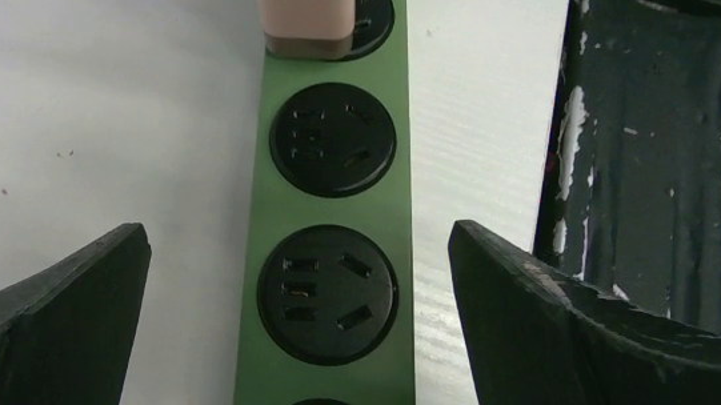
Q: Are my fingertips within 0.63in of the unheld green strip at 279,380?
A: No
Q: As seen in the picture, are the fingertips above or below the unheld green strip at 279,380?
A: Above
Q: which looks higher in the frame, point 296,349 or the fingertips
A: The fingertips
